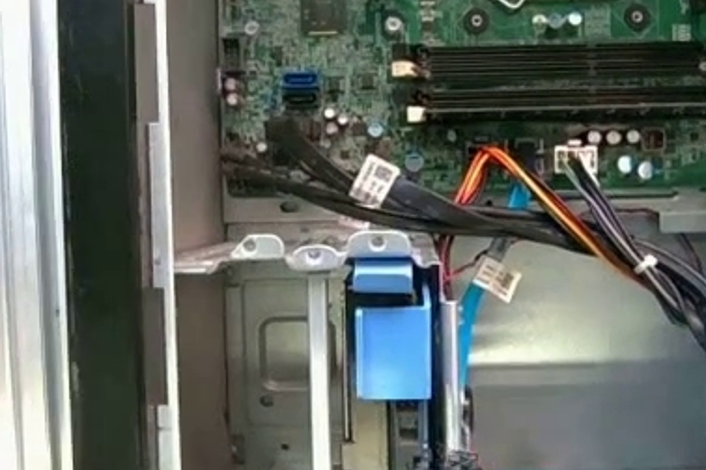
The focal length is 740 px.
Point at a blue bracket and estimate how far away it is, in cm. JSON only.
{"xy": [393, 331], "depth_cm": 21.0}
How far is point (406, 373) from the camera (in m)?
0.210
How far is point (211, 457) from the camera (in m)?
0.318
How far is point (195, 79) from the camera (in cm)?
30.5
